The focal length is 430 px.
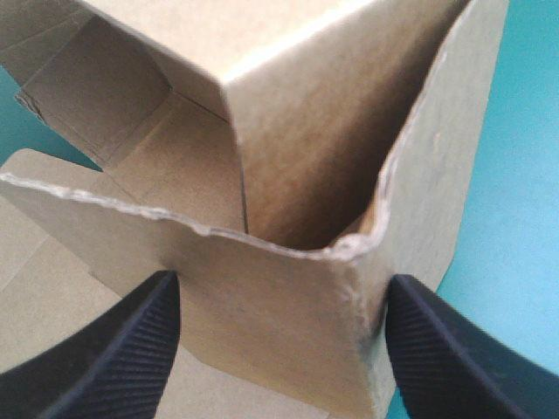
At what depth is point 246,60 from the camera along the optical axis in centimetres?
7.6

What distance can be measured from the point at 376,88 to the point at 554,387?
0.074 meters

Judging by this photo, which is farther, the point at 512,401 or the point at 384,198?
the point at 384,198

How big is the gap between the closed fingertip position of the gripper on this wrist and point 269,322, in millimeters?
10

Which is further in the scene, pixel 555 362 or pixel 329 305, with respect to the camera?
pixel 555 362

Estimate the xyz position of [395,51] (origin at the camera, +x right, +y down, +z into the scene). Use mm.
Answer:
(29, -34, 108)

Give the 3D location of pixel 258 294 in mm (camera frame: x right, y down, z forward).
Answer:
(-5, 26, 108)

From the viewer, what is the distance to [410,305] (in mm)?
103

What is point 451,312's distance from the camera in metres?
0.096

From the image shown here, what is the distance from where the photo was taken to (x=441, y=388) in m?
0.086

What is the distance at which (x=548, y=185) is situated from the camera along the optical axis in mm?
250

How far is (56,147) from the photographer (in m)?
0.436

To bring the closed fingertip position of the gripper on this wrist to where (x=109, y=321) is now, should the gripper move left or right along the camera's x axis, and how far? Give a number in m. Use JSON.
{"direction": "left", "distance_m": 0.036}

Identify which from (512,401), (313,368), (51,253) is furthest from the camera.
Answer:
(51,253)

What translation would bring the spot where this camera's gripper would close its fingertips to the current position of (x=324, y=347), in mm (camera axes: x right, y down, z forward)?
(12, 14, 3)

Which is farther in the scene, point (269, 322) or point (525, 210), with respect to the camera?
point (525, 210)

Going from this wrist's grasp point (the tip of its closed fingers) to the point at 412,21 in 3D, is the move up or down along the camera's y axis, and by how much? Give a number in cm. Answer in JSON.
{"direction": "up", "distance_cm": 7.3}

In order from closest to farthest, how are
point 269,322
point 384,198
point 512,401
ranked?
point 512,401
point 384,198
point 269,322

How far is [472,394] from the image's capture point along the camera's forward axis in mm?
73

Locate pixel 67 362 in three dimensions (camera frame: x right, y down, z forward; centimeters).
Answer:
(-3.6, 3.0, 7.4)

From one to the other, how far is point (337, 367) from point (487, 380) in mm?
72

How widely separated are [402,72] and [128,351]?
3.72 inches

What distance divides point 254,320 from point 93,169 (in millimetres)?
302

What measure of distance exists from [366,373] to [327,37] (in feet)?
0.325

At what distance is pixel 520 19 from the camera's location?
0.992ft

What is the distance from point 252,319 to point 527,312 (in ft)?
0.555

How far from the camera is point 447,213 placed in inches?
7.14
